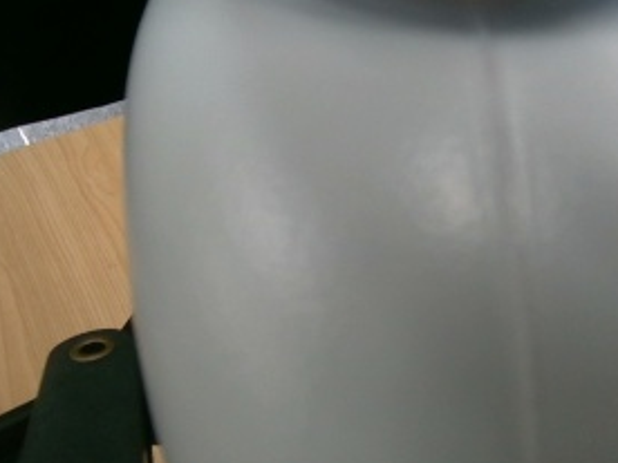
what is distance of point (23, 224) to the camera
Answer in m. The camera sees point (23, 224) at a depth of 0.397 m.
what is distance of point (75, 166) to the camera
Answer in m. The camera sees point (75, 166) at a depth of 0.444 m.
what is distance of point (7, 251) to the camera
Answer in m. The camera sees point (7, 251) at a depth of 0.379 m.
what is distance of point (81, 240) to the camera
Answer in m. The camera sees point (81, 240) at a depth of 0.388 m.
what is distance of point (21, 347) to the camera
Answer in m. The camera sees point (21, 347) at a depth of 0.327 m.
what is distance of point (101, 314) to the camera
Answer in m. The camera sees point (101, 314) at a depth of 0.344 m.
